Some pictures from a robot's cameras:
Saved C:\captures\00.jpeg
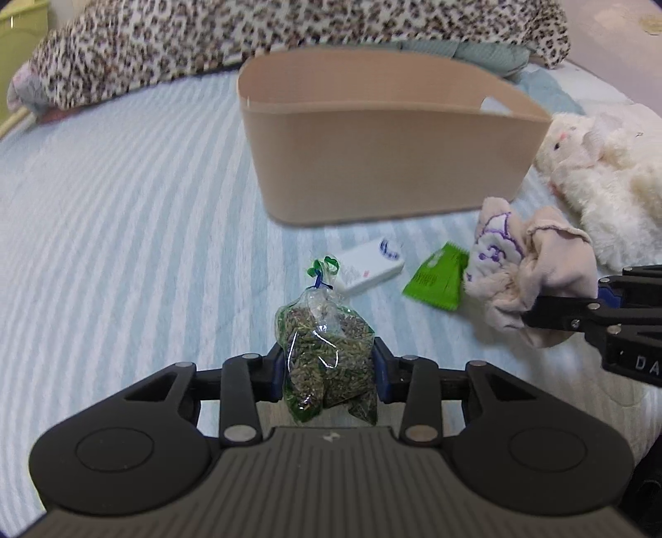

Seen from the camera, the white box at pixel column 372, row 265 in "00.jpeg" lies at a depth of 226 mm.
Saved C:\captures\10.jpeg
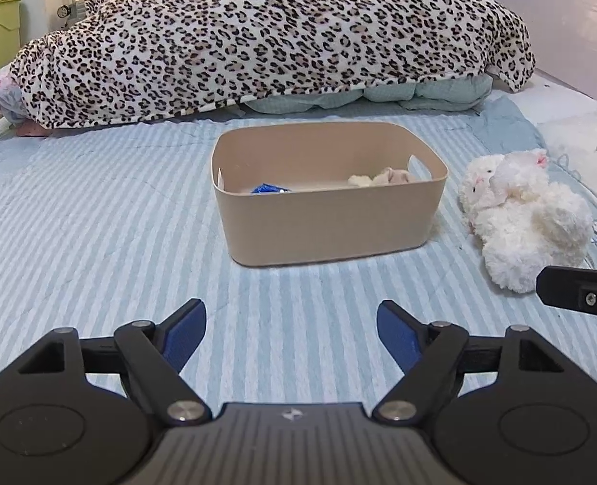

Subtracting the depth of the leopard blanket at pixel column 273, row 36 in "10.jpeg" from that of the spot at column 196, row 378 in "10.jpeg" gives -372 mm.
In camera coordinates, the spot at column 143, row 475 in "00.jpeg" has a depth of 41 mm.
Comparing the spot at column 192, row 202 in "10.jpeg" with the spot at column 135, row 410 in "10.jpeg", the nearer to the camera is the spot at column 135, row 410 in "10.jpeg".
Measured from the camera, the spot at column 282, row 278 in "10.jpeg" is 439 mm away.
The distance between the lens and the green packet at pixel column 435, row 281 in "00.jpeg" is 219 mm.
